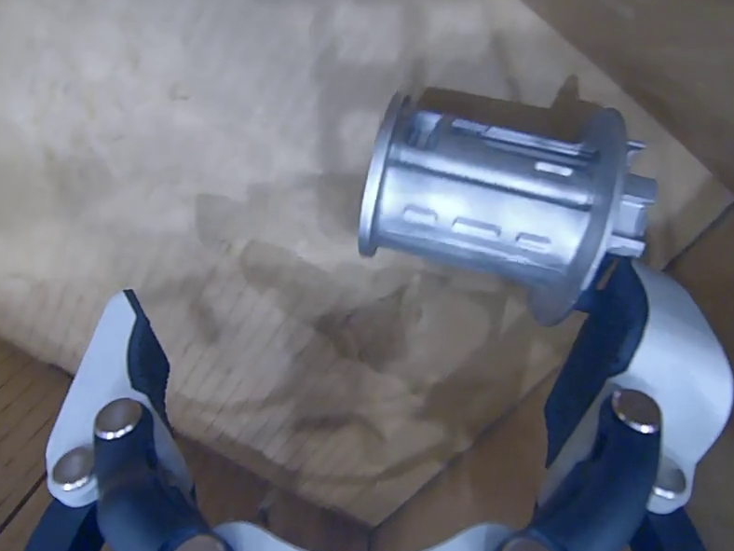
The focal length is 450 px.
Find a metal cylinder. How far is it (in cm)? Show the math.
Pixel: (494, 202)
Opposite edges: (377, 133), (645, 234)
Size in pixels = √((645 − 377)² + (234 − 133)²) = 286 px
Physical size ≈ 7.2 cm
Depth = focal length × physical size / size in pixels = 450 × 7.2 / 286 = 11.3 cm
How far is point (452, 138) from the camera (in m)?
0.114
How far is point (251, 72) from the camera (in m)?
0.140
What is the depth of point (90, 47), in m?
0.140
